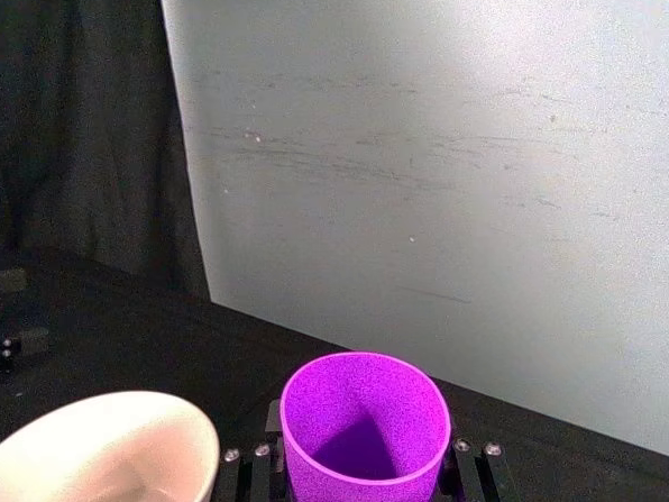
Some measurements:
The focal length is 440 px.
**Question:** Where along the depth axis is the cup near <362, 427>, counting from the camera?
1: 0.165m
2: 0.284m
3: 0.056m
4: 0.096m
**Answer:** 1

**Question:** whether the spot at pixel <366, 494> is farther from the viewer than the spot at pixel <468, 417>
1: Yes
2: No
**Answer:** 2

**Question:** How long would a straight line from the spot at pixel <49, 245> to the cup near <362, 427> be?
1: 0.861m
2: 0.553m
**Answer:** 1

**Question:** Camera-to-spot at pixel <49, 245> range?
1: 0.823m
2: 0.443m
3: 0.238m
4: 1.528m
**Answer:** 1

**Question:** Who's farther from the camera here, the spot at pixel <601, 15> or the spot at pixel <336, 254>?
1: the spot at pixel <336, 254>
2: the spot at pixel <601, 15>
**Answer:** 1

